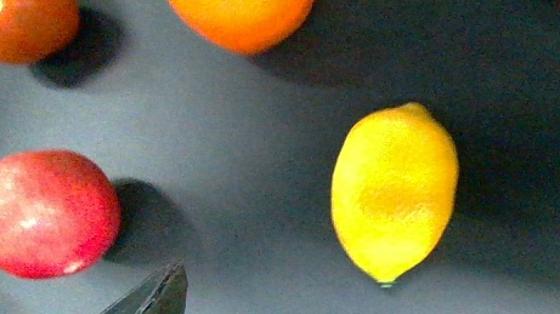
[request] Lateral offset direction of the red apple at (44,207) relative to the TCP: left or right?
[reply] Left, I think.
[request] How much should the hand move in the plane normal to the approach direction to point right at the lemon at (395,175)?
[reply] Move the gripper 0.7 inches to the right and 1.9 inches down.
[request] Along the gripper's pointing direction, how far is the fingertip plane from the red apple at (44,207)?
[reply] That'd be 5.8 inches.
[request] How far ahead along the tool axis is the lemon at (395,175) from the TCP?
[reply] Estimated 5.0 inches.
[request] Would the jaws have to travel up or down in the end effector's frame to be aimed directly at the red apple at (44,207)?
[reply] Move the gripper down.
